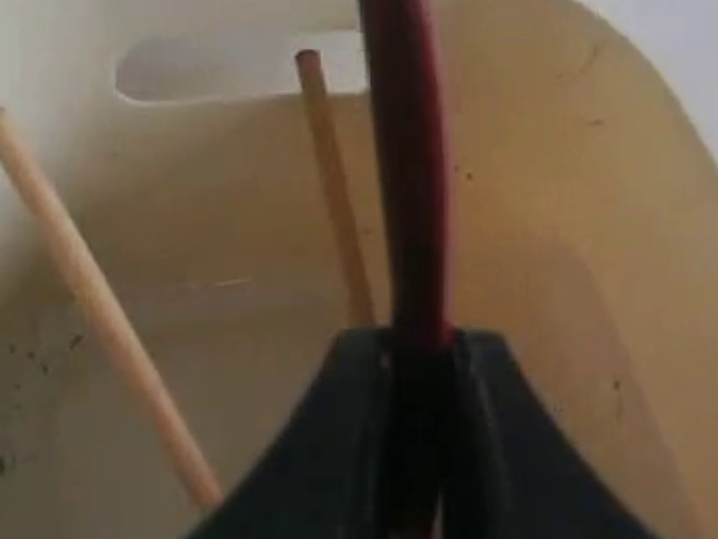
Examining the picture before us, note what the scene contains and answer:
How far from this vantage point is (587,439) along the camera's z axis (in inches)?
11.19

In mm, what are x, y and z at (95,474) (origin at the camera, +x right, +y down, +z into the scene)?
(-74, 57, 304)

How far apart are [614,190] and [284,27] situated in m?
0.095

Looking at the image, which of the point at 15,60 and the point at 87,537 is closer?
the point at 15,60

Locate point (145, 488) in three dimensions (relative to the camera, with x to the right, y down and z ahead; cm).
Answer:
(-6.0, 6.1, 30.6)

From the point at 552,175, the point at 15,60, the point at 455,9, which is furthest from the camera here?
the point at 552,175

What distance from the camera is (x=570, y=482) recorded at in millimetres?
86

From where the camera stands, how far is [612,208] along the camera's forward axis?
262mm

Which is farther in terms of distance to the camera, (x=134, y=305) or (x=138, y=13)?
(x=134, y=305)

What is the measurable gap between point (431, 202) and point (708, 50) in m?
0.259

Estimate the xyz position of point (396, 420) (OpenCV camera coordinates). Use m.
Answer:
(0.004, 0.014, 0.098)

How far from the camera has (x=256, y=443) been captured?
0.319m

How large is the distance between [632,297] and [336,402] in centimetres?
17.5

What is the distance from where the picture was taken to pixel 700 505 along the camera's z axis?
24.4 centimetres

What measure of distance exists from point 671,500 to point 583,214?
2.93 inches

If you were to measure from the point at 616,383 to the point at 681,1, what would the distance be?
0.383 ft

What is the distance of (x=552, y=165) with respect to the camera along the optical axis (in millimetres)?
278

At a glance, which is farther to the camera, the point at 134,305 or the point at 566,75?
the point at 134,305

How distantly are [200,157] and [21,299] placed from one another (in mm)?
70

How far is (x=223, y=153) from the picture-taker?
0.941 ft

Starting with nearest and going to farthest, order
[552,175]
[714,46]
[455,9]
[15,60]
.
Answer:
[15,60] < [455,9] < [552,175] < [714,46]

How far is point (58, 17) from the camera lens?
219mm

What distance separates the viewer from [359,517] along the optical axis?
80 mm
